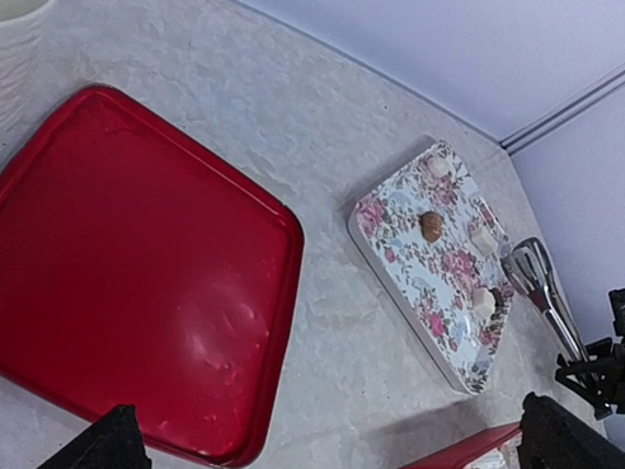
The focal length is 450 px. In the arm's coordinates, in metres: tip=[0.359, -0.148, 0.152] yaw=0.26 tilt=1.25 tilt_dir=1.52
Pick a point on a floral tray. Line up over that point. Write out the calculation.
Floral tray: at (431, 278)
Where the gripper would land: (129, 458)
Error right in the picture: about 0.261 m
Error up in the picture: about 0.194 m
Picture right, in the arm's axes = (cos(yaw), sin(yaw)) = (cos(0.26), sin(0.26)) = (0.966, 0.257)
Picture up, in the arm's axes = (-sin(yaw), cos(yaw)) = (-0.257, 0.966)
Move = error right * picture right + error up * picture up = 0.261 * (0.966, 0.257) + 0.194 * (-0.257, 0.966) = (0.202, 0.254) m
New position = tip + move = (0.359, -0.148) + (0.202, 0.254) = (0.561, 0.106) m
Length of the move = sqrt(0.202^2 + 0.254^2) = 0.325 m
Lined up before moving (within 0.02 m)? 0.325 >= 0.02, so no
